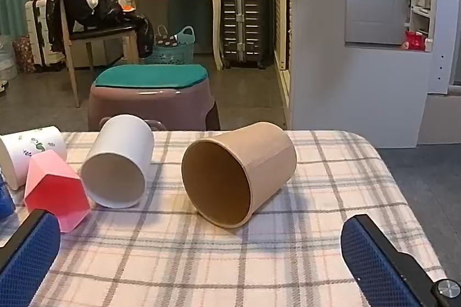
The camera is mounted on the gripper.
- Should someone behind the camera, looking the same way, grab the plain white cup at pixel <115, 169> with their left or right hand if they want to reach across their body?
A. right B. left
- A.
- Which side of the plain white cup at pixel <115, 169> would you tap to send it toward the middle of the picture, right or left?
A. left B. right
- A.
